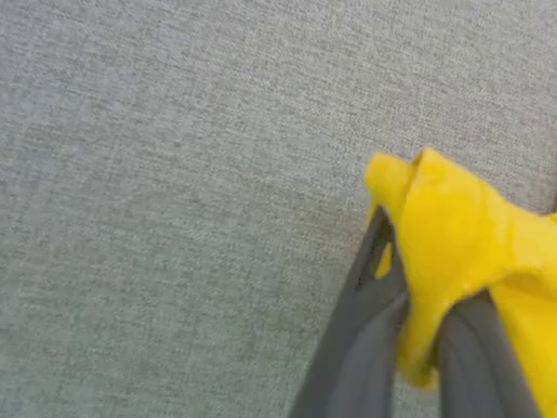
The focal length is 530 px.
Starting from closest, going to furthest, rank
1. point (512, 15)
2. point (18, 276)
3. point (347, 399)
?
point (347, 399)
point (18, 276)
point (512, 15)

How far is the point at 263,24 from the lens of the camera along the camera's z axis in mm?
157

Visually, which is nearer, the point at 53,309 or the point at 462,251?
the point at 462,251

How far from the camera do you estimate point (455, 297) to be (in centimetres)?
7.4

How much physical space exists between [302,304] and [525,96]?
0.101 meters

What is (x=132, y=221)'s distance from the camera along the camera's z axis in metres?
0.144

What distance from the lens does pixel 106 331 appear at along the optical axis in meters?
0.141

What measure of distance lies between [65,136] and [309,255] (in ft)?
0.226

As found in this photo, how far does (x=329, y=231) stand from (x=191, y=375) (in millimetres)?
50

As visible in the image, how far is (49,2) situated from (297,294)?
102mm

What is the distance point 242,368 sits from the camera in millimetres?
143

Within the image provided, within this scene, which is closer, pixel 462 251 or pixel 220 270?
pixel 462 251

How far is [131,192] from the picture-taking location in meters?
0.145

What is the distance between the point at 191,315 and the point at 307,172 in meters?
0.048

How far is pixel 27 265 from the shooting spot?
0.460ft

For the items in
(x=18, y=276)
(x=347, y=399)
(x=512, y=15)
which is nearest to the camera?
(x=347, y=399)

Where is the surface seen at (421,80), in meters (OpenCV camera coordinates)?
(0.045, -0.041, 0.161)

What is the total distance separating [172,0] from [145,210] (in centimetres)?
6.0

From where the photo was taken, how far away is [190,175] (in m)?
0.148

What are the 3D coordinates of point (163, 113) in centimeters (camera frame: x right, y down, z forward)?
(-3.0, -2.6, 14.9)

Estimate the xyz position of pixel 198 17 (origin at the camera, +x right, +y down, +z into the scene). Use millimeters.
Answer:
(-22, -55, 155)

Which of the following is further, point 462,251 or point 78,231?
point 78,231

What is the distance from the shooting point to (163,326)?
5.59 inches
